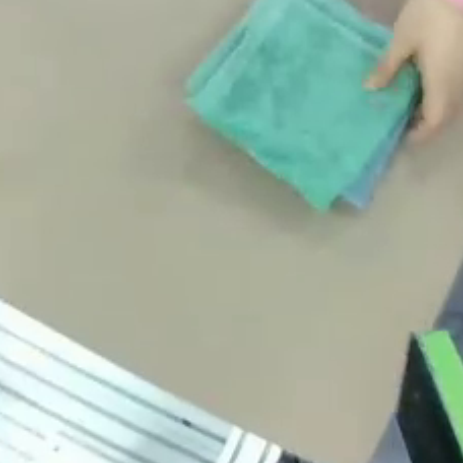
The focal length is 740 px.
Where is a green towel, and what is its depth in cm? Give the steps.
Location: (283, 90)
Edges: (236, 26), (382, 146)
Size in pixels = √((382 − 236)² + (146 − 26)²) = 189 px
Physical size ≈ 17.8 cm
Distance = focal length × physical size / size in pixels = 740 × 17.8 / 189 = 69.7 cm
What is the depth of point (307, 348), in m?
0.658
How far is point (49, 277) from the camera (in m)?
0.678
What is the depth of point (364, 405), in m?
0.644
